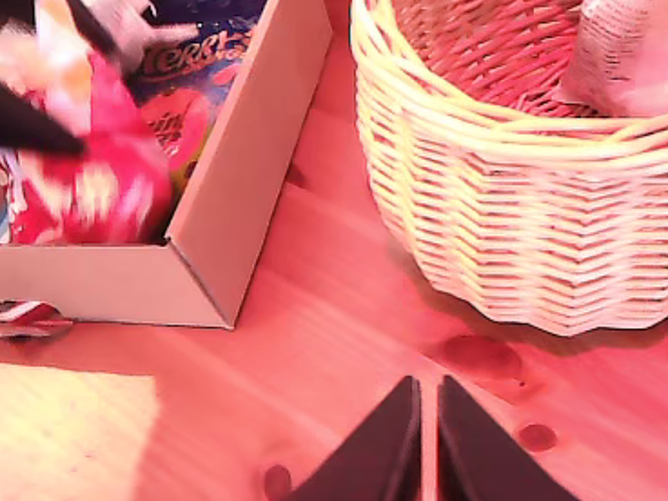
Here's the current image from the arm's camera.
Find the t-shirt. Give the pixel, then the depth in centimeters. I can't spot any t-shirt.
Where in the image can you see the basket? [549, 209]
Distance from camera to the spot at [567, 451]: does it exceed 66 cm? No.
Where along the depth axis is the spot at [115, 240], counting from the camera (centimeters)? 35.7 cm.
